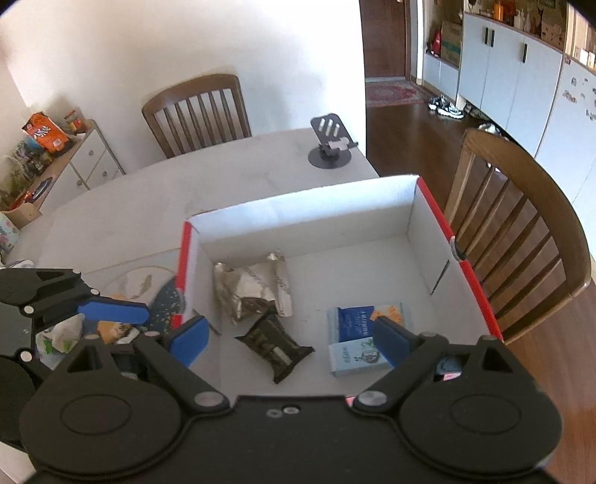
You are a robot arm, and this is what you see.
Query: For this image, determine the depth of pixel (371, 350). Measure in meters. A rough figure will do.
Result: Its depth is about 0.26 m.
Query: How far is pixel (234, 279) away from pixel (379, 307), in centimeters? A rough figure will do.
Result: Estimated: 17 cm.
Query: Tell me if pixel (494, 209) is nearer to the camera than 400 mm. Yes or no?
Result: No.
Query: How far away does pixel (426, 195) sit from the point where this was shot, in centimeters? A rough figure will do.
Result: Depth: 27 cm.
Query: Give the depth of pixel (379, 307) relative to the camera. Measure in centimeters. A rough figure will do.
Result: About 30 cm.
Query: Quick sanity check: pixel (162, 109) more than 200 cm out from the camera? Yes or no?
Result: No.
